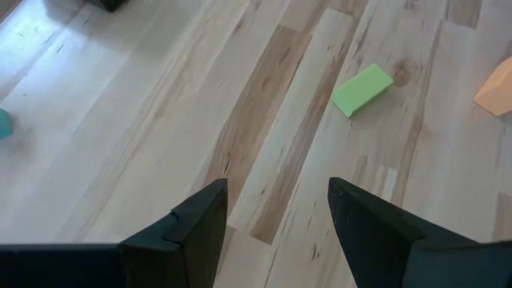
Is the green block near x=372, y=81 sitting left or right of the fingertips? right
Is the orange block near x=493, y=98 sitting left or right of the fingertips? right
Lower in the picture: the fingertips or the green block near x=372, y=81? The fingertips.
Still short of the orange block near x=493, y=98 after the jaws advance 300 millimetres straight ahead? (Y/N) N.
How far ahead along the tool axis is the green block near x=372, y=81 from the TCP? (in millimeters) 178
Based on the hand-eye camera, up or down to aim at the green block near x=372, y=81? up
